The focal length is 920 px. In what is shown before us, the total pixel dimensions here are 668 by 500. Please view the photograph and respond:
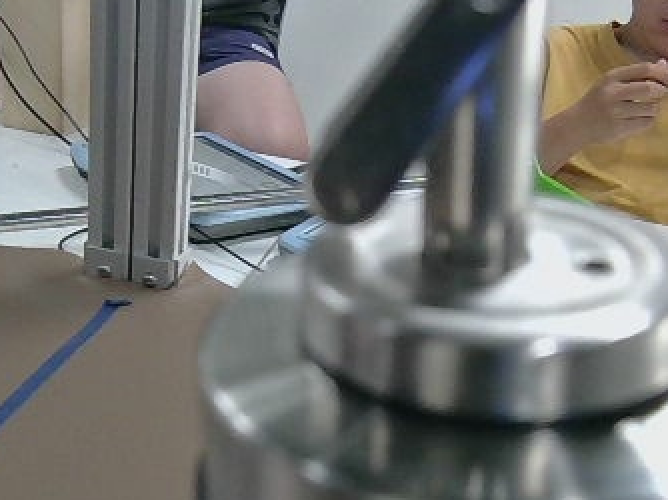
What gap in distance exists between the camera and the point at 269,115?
145.7 centimetres

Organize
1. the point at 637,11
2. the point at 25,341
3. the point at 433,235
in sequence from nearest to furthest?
the point at 433,235 → the point at 25,341 → the point at 637,11

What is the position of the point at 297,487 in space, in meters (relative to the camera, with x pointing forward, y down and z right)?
(0.170, 0.044, -0.007)

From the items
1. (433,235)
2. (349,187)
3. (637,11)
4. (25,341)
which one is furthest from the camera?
(637,11)

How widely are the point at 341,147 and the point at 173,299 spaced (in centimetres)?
49.0

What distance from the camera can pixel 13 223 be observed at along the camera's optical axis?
941 mm

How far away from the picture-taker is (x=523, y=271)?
0.605 ft

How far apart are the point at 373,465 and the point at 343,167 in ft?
0.179

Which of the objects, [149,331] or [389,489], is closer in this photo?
[389,489]

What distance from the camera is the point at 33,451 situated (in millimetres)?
459

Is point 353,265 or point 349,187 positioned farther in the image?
point 353,265

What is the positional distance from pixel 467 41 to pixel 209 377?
0.086m

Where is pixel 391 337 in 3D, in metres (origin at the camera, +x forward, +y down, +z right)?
(0.172, 0.016, 0.011)

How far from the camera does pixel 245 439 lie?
0.582 ft

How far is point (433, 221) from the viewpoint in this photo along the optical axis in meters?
0.181

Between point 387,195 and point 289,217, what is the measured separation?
88.7cm

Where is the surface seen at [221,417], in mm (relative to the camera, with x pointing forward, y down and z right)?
(182, 33, -22)

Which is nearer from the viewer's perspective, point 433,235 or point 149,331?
point 433,235

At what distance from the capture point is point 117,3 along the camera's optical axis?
1.875 feet

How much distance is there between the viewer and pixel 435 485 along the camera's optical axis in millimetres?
163

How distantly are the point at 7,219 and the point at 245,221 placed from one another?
242 millimetres

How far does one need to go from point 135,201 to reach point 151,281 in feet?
0.186

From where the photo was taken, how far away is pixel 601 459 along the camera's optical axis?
0.170 m
